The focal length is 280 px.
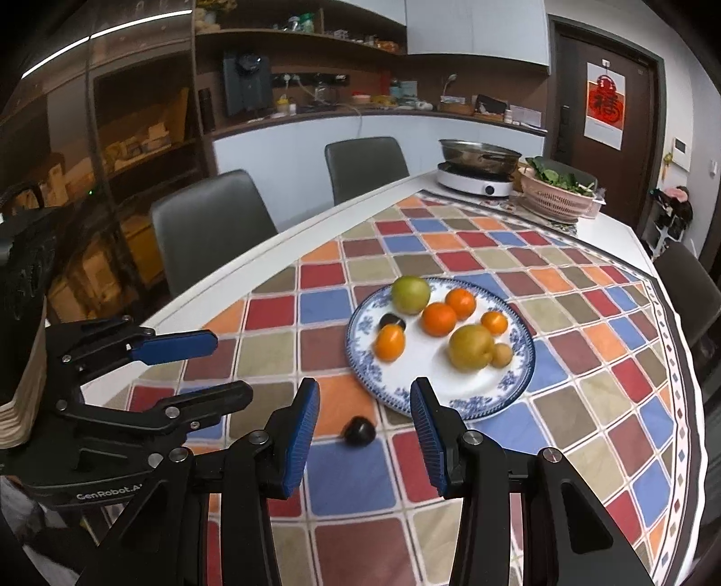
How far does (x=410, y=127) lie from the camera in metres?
1.554

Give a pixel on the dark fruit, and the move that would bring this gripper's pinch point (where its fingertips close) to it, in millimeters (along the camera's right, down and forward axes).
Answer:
[359,430], offset (-5, 62, 85)

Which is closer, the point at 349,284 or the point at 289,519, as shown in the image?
the point at 289,519

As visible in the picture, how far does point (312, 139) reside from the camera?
104.5 centimetres

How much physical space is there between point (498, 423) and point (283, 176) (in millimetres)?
1129

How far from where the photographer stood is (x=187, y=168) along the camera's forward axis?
995 millimetres

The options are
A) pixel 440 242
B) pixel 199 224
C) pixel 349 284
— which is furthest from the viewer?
pixel 199 224

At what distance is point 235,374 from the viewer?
28.3 cm

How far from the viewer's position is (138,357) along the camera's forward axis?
126mm

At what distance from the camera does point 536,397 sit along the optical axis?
242 millimetres

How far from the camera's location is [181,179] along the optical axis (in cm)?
101.3

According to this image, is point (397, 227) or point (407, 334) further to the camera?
point (397, 227)

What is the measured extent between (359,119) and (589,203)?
1.162 metres

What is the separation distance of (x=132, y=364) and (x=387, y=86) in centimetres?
249.3

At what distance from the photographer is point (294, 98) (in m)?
1.212

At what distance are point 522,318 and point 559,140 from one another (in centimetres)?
214.7

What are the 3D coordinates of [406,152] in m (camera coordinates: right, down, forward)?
(0.280, -1.056, 1.624)

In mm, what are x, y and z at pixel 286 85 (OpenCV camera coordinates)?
(-438, -1259, 1132)
